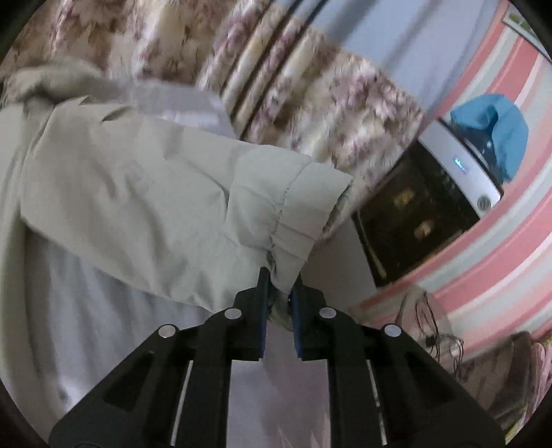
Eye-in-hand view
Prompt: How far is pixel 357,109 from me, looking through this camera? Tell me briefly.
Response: From the viewpoint of this photo, pixel 357,109 is 518 mm away.

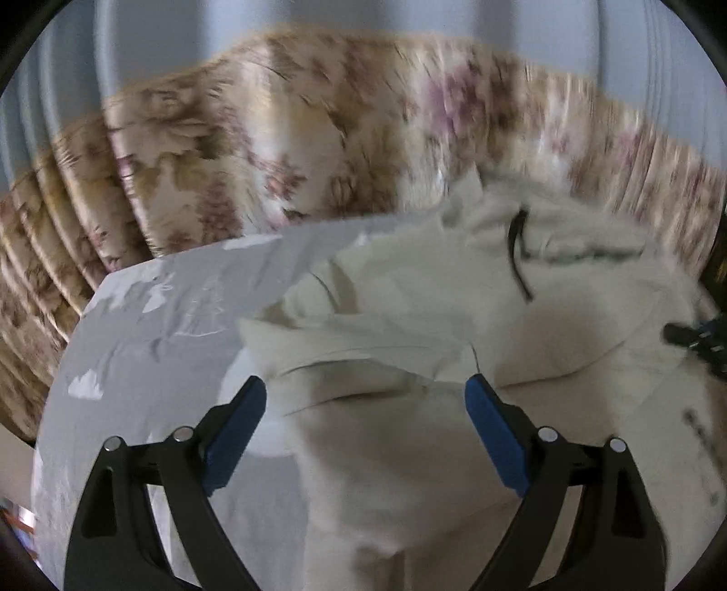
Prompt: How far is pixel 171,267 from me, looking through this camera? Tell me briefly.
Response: From the viewpoint of this photo, pixel 171,267 is 304 mm away.

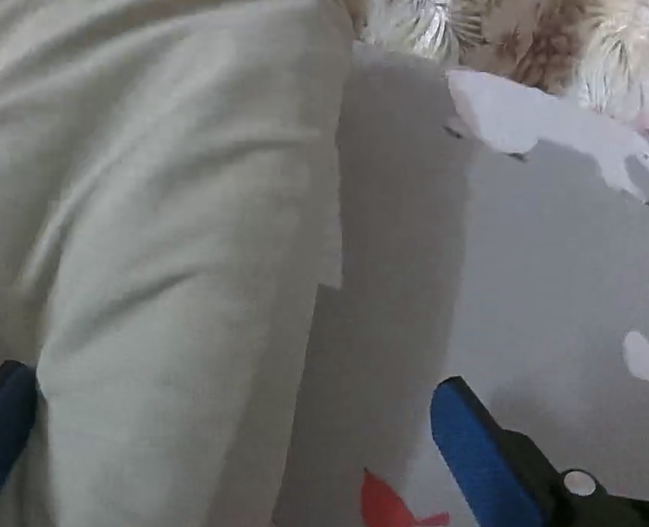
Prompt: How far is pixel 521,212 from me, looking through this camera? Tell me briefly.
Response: From the viewpoint of this photo, pixel 521,212 is 218 mm away.

